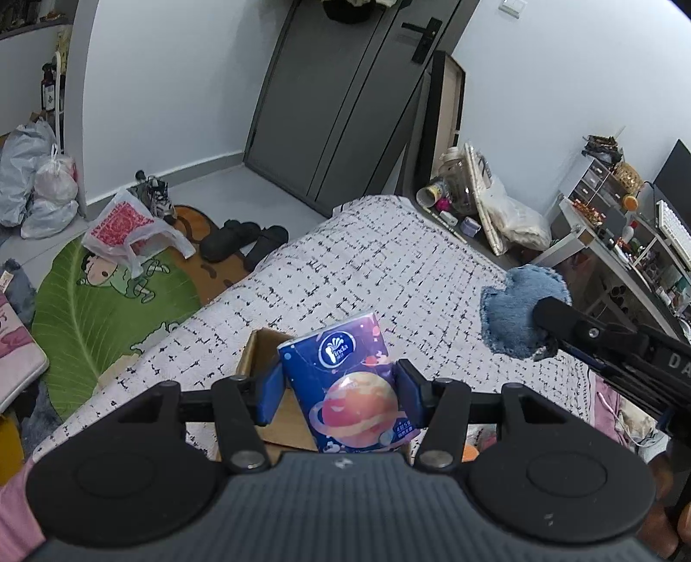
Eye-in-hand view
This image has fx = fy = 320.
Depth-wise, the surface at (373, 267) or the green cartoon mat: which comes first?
The surface at (373, 267)
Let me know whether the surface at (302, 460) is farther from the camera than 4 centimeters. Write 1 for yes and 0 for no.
1
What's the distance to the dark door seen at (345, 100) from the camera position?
117.3 centimeters
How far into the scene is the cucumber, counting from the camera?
Not in frame
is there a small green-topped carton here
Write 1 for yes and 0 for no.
0
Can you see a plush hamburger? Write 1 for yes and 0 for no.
0
